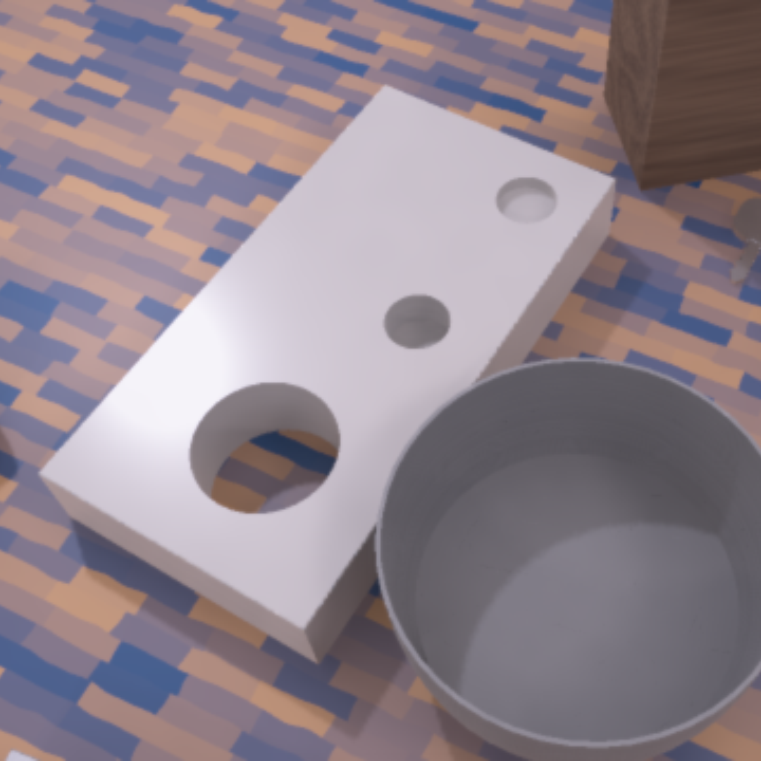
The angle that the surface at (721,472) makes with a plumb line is 8°.
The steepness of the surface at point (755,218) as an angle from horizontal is 1°.
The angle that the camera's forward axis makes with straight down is 33°.
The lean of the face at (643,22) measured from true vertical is 0°.
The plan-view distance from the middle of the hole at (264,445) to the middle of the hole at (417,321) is 7 centimetres.
